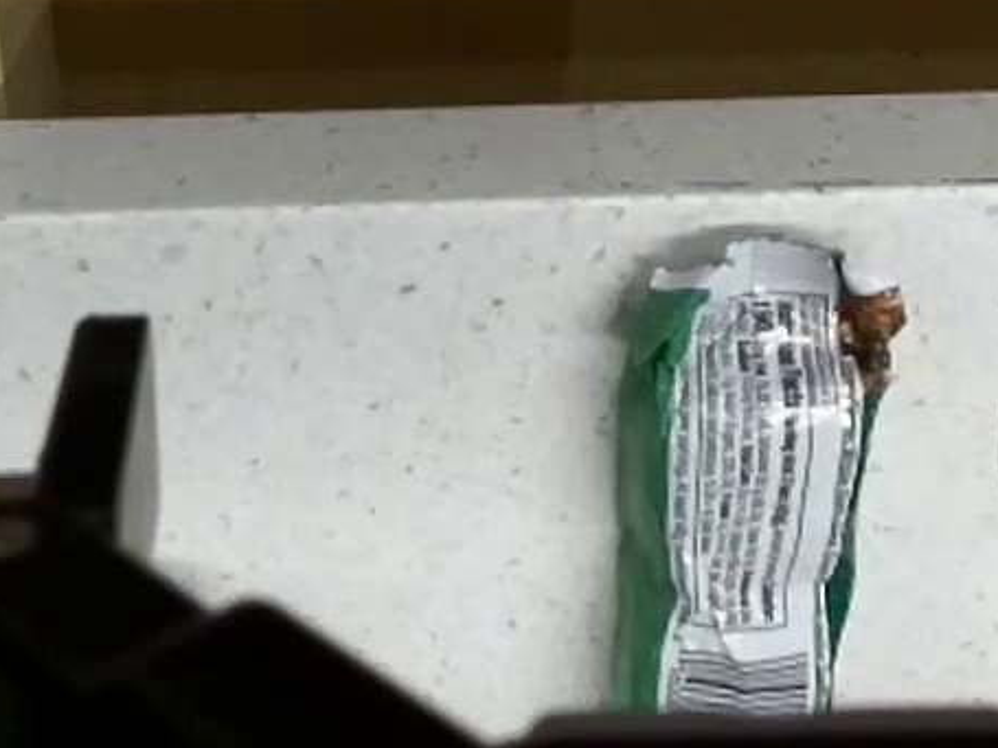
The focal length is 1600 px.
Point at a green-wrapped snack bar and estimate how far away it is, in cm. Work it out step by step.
Location: (751, 472)
Opposite edges: (617, 462), (858, 494)
Span in pixels = √((858 - 617)² + (494 - 462)²) = 243 px
Physical span ≈ 4.2 cm
Depth = focal length × physical span / span in pixels = 1600 × 4.2 / 243 = 27.7 cm
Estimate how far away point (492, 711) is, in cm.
34.4
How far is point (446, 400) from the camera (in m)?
0.302
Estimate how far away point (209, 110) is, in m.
0.441
